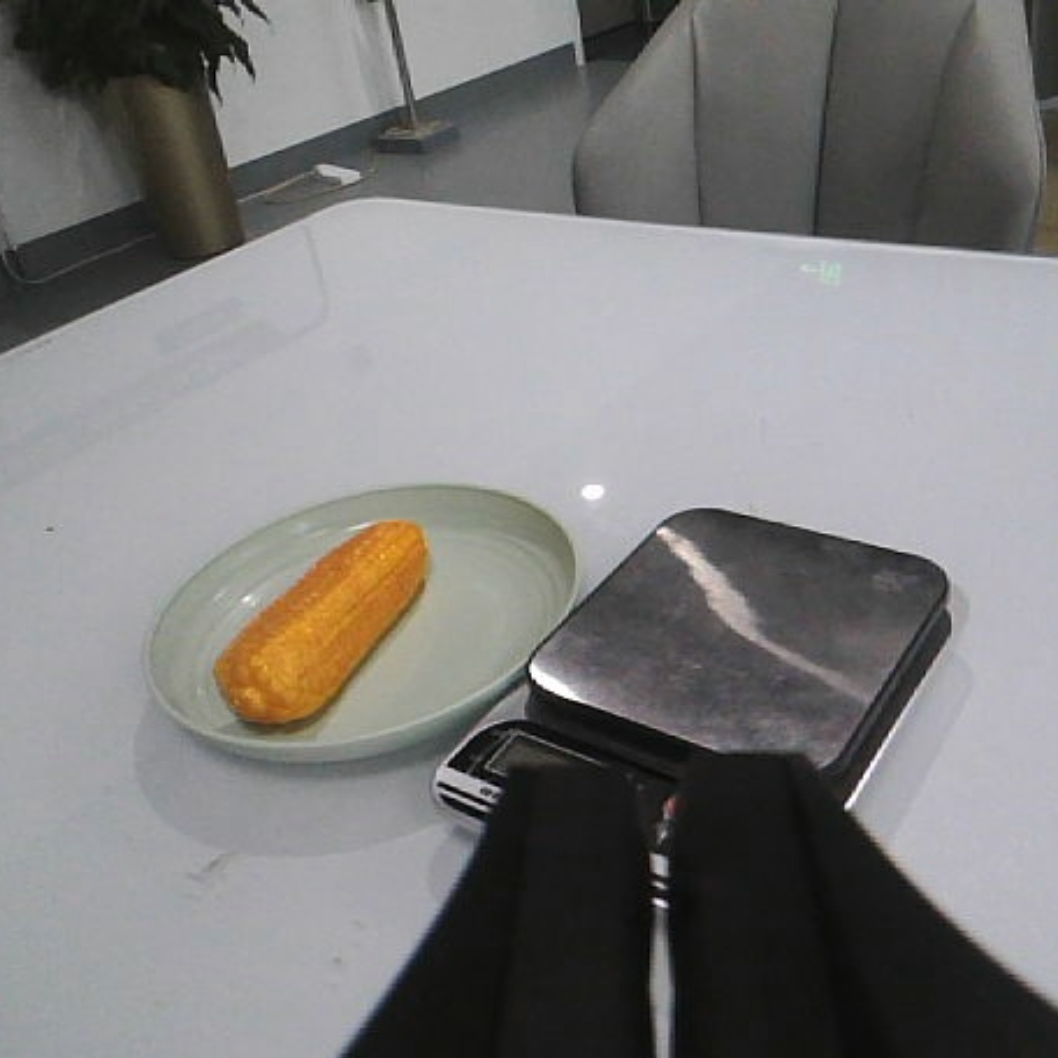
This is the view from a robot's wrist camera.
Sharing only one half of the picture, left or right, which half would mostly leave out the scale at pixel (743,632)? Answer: left
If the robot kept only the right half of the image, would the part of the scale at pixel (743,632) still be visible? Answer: yes
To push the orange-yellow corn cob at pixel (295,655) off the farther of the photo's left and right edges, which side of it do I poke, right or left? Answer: left
